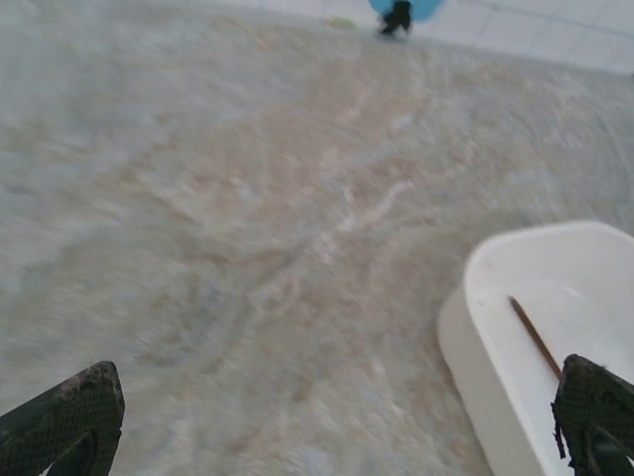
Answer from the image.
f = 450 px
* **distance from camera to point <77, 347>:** 0.252 metres.
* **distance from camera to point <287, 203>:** 0.336 metres.
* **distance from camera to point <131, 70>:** 0.374 metres.
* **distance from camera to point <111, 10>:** 0.407 metres.
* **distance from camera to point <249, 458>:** 0.241 metres.
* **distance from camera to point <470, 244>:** 0.353 metres.
